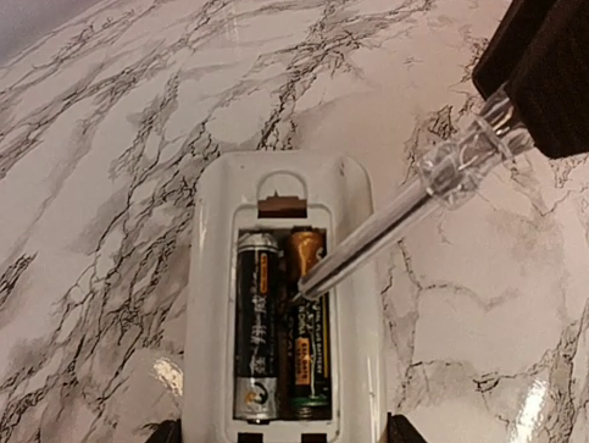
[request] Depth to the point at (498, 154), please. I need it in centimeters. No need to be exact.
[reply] The point at (498, 154) sits about 7 centimeters away.
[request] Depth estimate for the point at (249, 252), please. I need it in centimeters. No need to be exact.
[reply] Around 10 centimeters.
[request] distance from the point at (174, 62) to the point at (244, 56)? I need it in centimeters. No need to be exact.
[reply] The distance is about 6 centimeters.
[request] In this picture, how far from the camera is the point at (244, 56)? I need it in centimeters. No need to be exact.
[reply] About 34 centimeters from the camera.
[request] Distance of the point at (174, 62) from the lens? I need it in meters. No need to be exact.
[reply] It's 0.34 meters away.
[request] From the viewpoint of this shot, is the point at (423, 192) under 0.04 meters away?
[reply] No
